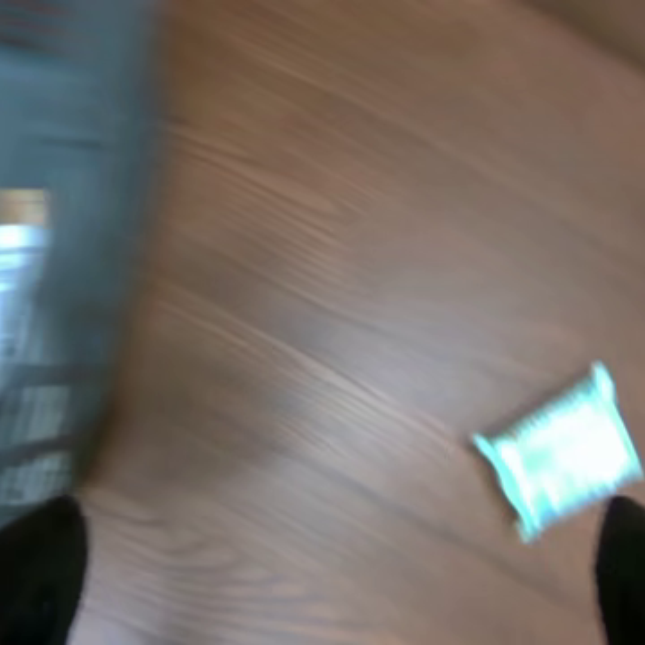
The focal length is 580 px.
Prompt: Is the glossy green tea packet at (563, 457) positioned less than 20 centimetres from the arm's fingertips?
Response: No.

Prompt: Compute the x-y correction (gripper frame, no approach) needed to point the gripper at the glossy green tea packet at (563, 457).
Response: Right: 18.5 centimetres, down: 22.8 centimetres.

